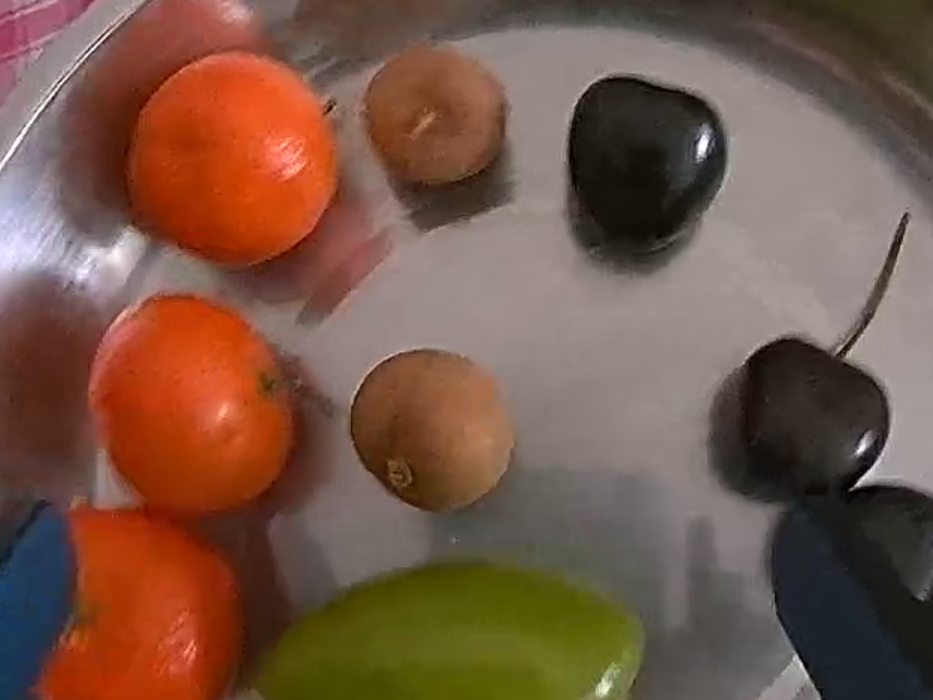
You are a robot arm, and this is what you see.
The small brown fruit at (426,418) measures 2.4 cm across.
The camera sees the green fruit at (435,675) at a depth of 11.9 cm.
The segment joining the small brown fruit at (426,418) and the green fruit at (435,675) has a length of 3.9 cm.
